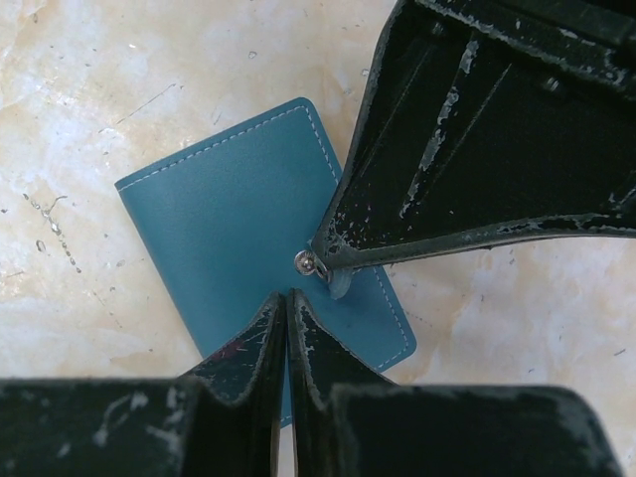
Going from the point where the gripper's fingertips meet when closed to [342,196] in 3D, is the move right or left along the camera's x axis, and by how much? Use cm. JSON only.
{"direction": "right", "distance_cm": 1.8}

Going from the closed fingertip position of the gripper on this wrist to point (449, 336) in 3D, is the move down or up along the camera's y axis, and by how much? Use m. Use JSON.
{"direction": "down", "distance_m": 0.023}

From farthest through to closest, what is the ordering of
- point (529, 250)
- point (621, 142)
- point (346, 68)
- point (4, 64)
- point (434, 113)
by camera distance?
point (529, 250) > point (346, 68) > point (4, 64) > point (434, 113) > point (621, 142)

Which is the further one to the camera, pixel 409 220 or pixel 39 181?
pixel 39 181

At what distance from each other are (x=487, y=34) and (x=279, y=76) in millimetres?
96

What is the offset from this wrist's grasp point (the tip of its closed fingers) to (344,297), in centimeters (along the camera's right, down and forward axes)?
(2.0, -0.1, 0.4)

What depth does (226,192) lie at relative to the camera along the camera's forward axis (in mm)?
142

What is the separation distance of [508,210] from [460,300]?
11.0cm

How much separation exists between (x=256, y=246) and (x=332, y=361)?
6.8 cm

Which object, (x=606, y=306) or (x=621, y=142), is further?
(x=606, y=306)

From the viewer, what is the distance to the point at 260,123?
14.7 centimetres

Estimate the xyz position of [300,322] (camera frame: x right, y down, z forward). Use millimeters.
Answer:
(-5, 22, 110)

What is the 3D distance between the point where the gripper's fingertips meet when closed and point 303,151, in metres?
0.052

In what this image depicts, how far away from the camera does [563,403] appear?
0.114 feet

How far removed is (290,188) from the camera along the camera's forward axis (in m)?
0.149

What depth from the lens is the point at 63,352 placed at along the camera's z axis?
15.0 cm

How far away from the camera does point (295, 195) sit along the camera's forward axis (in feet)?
0.489

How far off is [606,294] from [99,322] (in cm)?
23.5

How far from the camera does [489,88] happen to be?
0.309 ft

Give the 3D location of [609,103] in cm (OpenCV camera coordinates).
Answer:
(5.1, -2.4, 7.7)

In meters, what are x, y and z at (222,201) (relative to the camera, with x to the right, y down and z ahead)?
(-0.032, -0.012, 0.142)

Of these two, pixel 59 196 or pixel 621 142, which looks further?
pixel 59 196

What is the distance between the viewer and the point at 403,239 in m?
0.116

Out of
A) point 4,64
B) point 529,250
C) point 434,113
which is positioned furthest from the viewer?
point 529,250

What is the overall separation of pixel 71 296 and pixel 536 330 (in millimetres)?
204

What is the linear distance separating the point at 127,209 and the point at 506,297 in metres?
0.168

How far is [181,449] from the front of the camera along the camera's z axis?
30 millimetres
